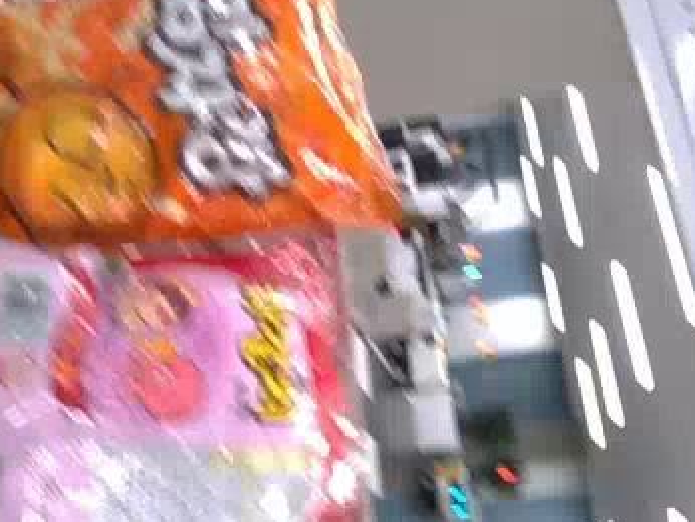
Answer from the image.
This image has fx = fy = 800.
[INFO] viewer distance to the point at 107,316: 317 millimeters.
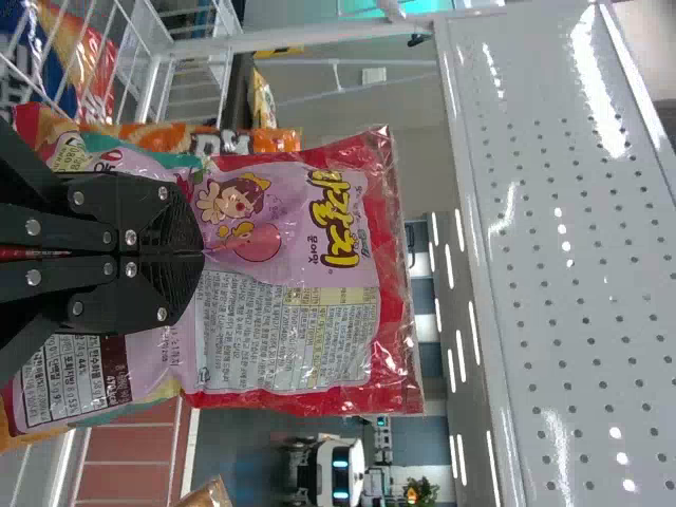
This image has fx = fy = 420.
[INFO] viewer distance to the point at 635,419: 284 millimeters.
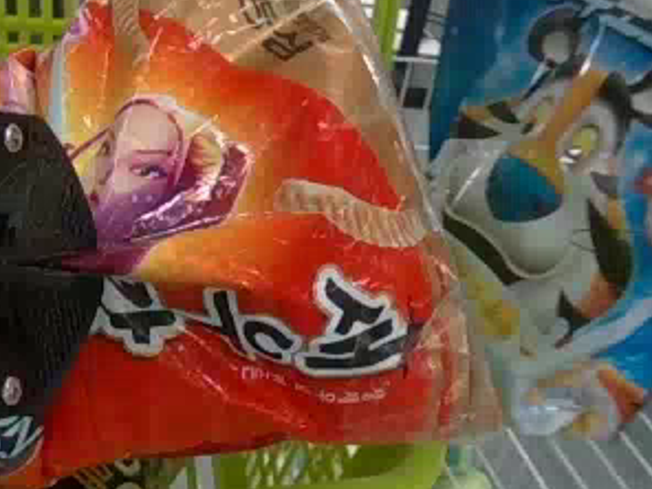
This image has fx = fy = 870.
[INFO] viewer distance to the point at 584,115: 451 millimeters.
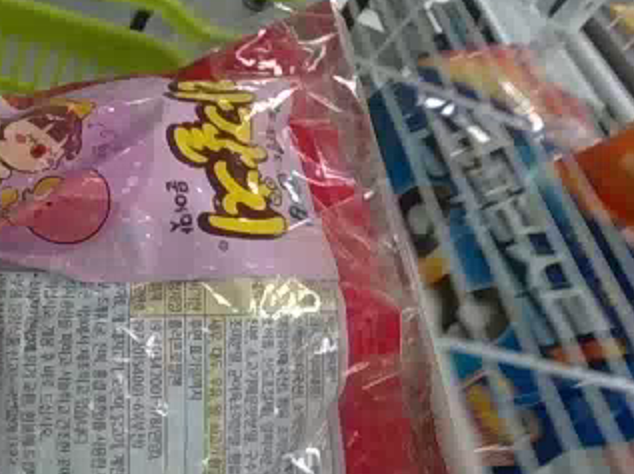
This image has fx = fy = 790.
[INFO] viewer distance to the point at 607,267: 410 millimeters.
